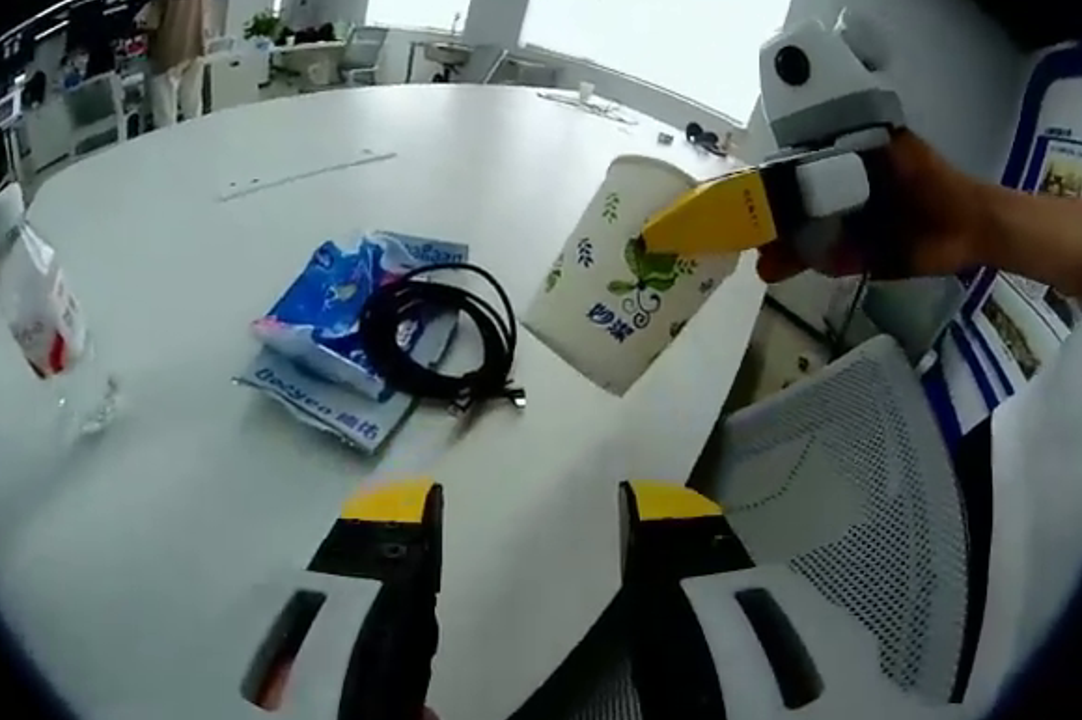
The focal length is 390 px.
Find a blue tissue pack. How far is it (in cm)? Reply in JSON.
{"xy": [323, 301], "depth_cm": 26.3}
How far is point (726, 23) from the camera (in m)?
1.63
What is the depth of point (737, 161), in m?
1.50
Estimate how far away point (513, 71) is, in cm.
213.8
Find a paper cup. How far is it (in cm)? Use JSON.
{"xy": [609, 306], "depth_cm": 13.5}
